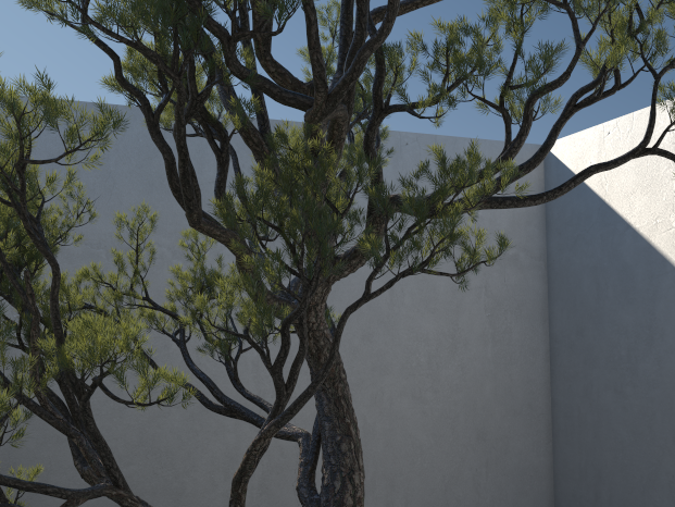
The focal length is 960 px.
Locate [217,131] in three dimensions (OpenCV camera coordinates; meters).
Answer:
(-0.35, -0.35, 2.87)

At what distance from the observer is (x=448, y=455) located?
6.59 metres

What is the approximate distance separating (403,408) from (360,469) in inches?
137

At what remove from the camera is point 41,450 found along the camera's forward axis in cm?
544

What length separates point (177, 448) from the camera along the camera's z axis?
19.0 ft

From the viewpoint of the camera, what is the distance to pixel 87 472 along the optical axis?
2.60 metres

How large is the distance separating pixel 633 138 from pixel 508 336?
5.25ft

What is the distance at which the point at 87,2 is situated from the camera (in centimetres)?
263

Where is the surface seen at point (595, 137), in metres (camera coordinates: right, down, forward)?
(1.77, -0.79, 6.74)

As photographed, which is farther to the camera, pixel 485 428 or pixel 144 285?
pixel 485 428

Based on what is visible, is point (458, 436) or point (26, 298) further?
point (458, 436)

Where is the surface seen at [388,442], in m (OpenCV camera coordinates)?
(0.35, 1.27, 6.40)

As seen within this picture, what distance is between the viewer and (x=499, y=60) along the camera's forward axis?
8.79ft

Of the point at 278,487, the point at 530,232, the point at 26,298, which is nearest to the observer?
the point at 26,298

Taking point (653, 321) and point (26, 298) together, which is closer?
point (26, 298)

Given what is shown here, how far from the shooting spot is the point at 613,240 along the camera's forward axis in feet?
21.4

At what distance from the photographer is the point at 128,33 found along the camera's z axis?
84.4 inches

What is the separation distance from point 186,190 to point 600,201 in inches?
182

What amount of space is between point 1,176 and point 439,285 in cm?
467

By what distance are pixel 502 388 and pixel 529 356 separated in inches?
13.4

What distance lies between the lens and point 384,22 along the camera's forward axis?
2.15m

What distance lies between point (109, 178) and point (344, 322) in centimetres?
366

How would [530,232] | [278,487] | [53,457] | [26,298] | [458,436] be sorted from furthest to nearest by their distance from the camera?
[530,232]
[458,436]
[278,487]
[53,457]
[26,298]
